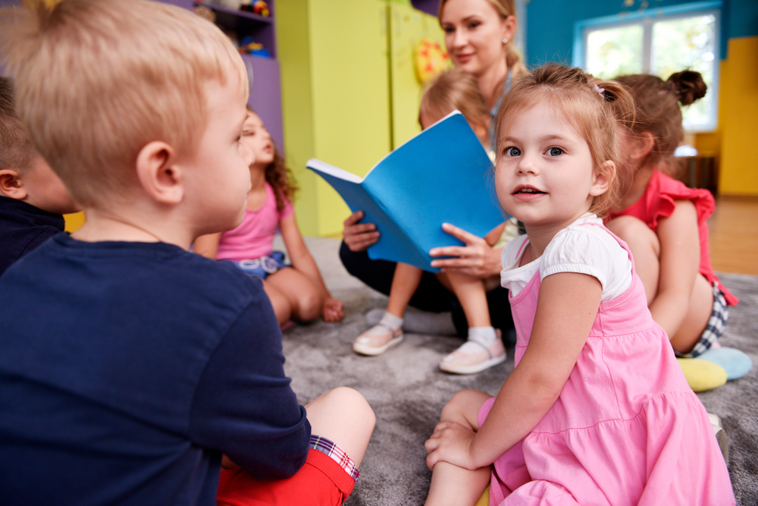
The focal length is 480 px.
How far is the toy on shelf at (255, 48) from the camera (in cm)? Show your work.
Edges: (239, 48), (271, 54)
Physical size ≈ 17.3 cm
Size in pixels = √((271 - 239)² + (54 - 48)²) = 33 px
Distance from the camera = focal length · physical size / size in pixels = 480 · 17.3 / 33 = 251.6 cm
